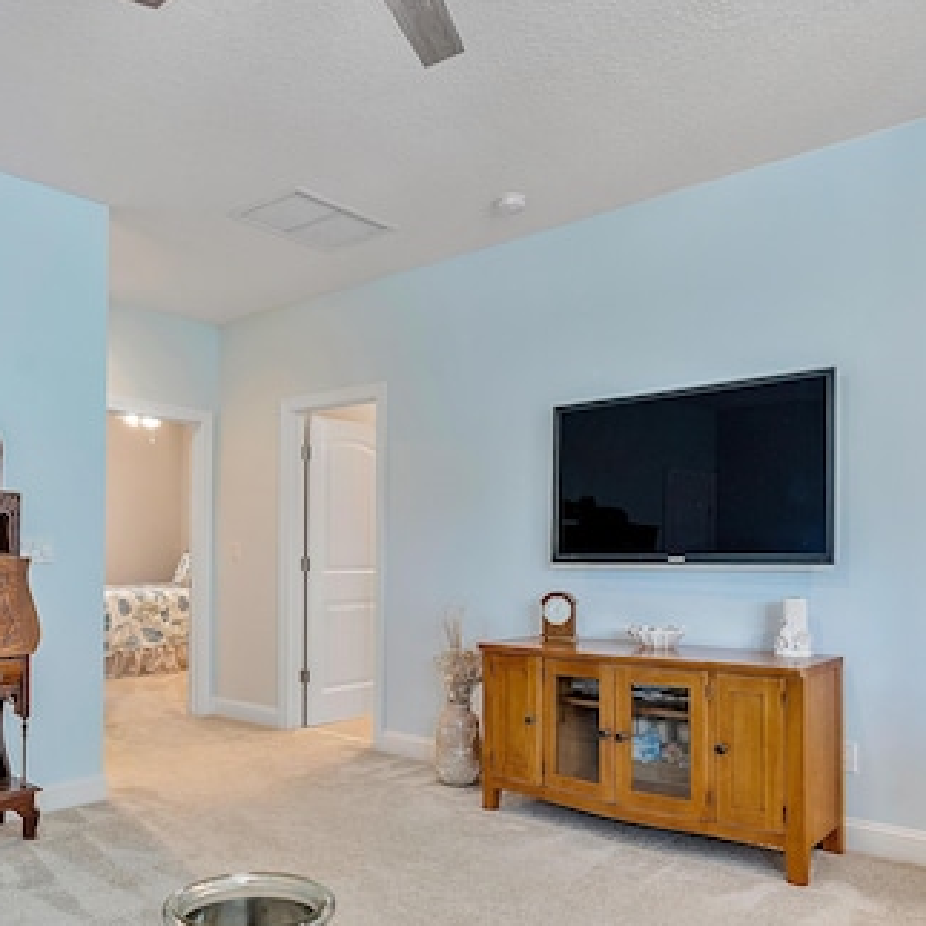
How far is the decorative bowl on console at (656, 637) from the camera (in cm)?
353.9
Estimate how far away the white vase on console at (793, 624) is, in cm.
321.9
